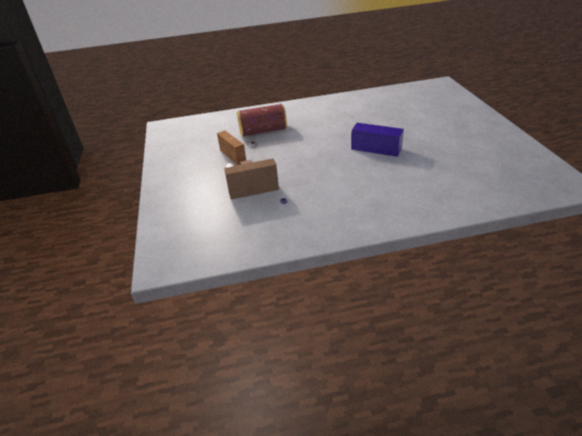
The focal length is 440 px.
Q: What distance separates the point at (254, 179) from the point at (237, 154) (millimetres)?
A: 130 mm
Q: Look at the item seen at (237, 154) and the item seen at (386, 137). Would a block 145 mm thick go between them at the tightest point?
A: yes
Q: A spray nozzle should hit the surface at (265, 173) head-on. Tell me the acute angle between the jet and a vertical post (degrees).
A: 90 degrees
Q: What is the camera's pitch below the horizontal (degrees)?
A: 39 degrees
